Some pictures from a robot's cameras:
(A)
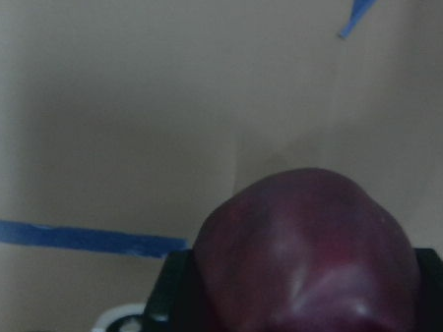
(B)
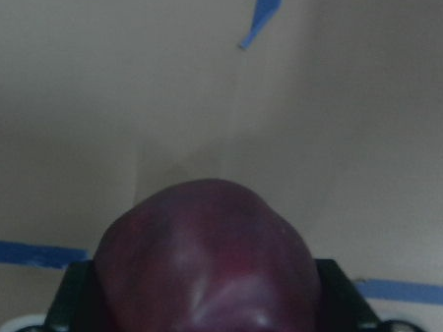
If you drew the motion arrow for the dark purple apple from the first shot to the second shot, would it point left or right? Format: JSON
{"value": "left"}
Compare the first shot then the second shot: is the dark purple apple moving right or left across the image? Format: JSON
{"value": "left"}
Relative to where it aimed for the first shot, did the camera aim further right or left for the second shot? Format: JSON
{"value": "right"}
